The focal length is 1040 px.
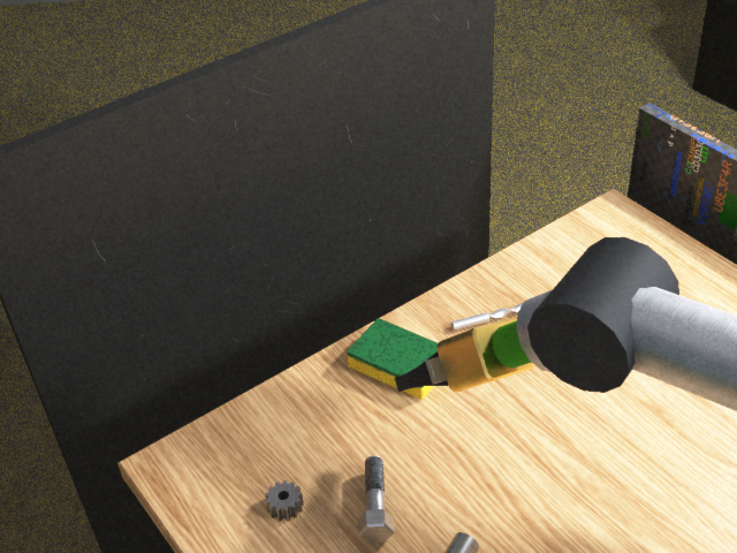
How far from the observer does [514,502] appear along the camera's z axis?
1.07 meters

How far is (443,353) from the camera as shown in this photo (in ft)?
3.24

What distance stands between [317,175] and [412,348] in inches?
14.61

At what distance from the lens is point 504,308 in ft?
4.22

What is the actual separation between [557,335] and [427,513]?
0.30 meters

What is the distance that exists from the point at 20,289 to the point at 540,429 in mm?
645

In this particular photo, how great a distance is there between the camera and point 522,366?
98.2 cm

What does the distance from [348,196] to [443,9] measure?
299 mm

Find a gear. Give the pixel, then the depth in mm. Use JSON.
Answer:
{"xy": [285, 500], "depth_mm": 1066}

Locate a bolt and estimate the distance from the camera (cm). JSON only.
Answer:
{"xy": [375, 512], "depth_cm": 103.3}

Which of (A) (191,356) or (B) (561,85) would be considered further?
(B) (561,85)

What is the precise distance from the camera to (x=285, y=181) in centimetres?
144.2

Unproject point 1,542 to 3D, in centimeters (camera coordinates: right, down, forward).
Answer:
(-63.2, 45.7, 179.4)

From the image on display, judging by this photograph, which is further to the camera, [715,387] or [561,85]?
[561,85]

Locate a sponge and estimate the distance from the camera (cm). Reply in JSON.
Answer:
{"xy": [390, 354], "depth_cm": 120.2}

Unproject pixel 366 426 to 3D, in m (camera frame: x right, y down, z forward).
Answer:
(-0.002, 0.167, 1.157)

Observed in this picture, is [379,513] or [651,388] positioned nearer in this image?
[379,513]

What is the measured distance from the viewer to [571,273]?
0.88 meters

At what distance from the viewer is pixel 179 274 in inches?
55.67

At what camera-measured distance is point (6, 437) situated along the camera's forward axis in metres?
1.97
